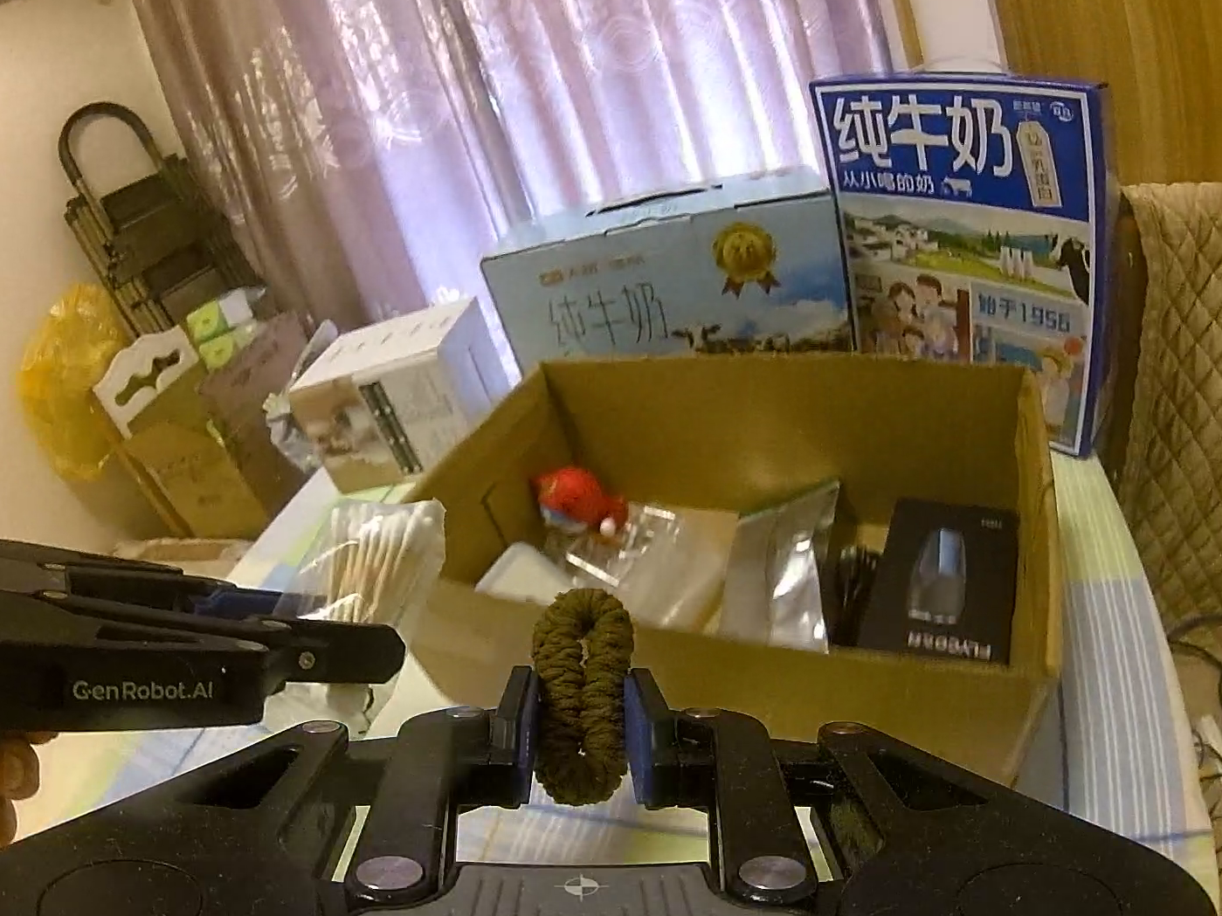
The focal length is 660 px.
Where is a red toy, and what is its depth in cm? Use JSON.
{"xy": [574, 501], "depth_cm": 43.2}
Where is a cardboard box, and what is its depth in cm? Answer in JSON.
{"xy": [729, 265], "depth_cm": 44.0}
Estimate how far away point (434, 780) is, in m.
0.07
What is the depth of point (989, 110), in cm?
29.5
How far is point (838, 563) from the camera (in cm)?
36.4
